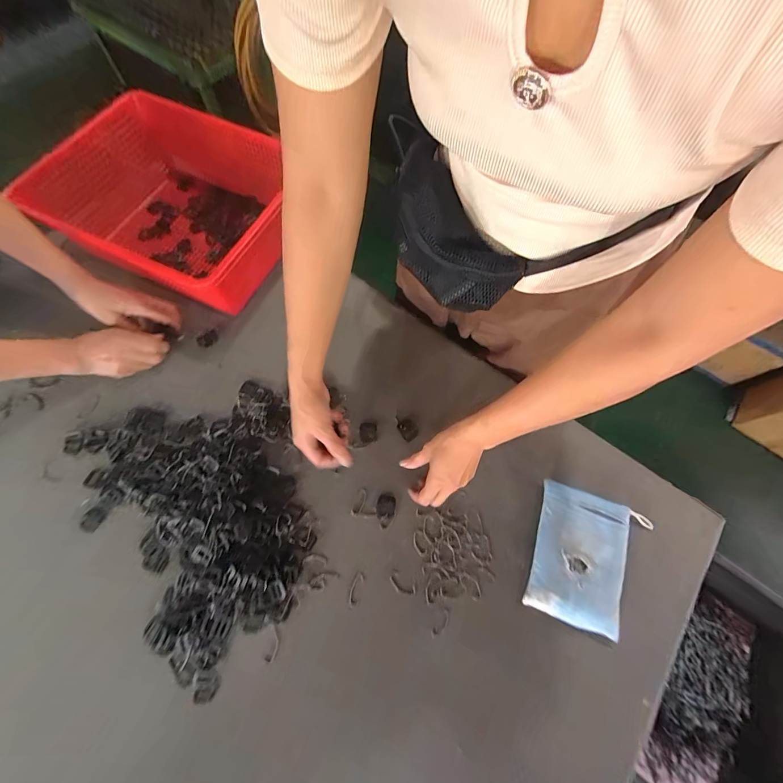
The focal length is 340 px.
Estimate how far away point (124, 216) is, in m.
0.521
